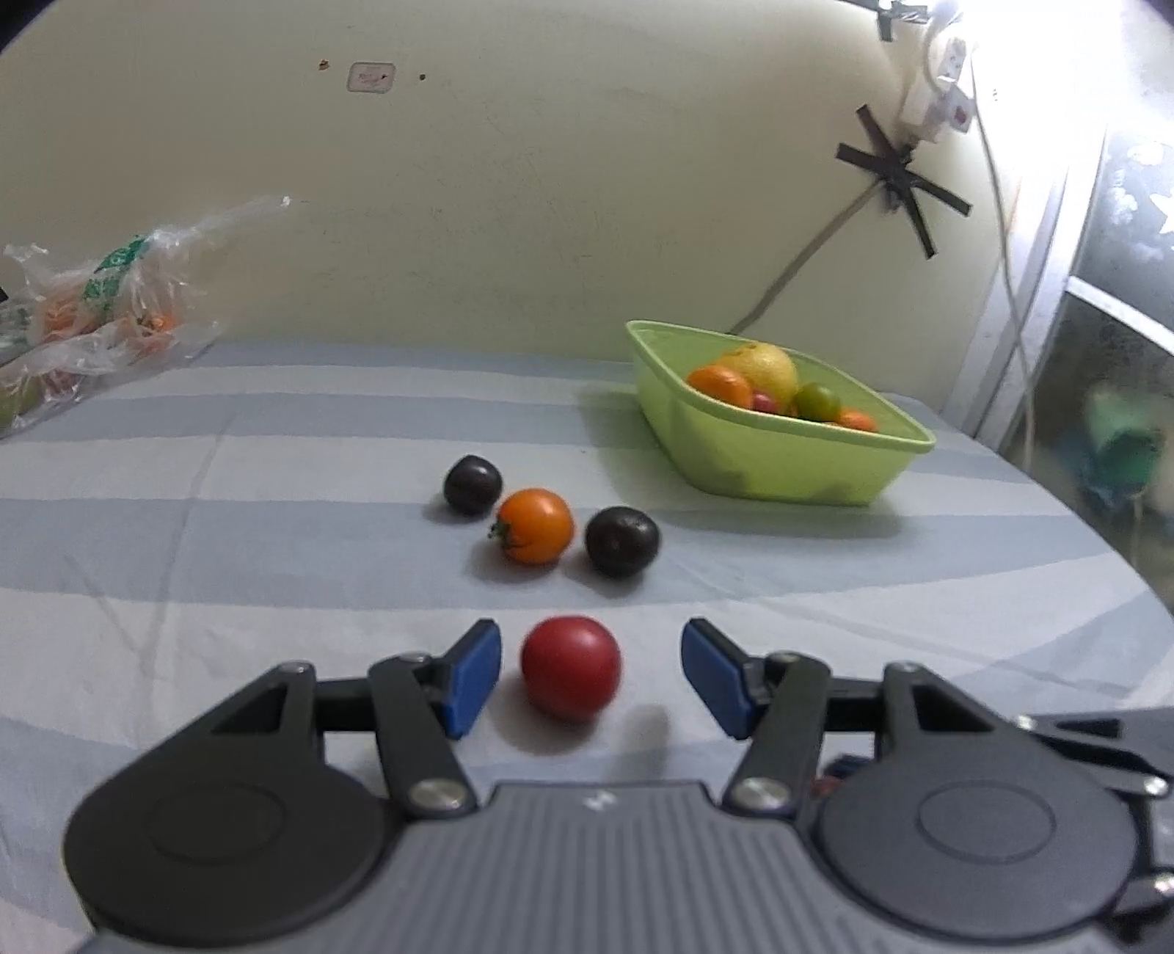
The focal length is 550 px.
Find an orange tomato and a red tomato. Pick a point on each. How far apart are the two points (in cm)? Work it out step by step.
Orange tomato: pixel (535, 525), depth ≈ 19.8 cm
Red tomato: pixel (571, 676), depth ≈ 14.2 cm
Offset in the image plane ≈ 4.2 cm
Depth offset = 19.8 - 14.2 = 5.6 cm
Distance = sqrt(offset in the image plane^2 + depth offset^2) = sqrt(4.2^2 + 5.6^2) = 7.0 cm
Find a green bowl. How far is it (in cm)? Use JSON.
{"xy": [777, 462], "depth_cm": 26.4}
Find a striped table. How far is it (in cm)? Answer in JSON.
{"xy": [220, 587], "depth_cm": 15.9}
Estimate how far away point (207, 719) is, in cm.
6.6
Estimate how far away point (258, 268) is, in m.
0.34
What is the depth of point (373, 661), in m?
0.15
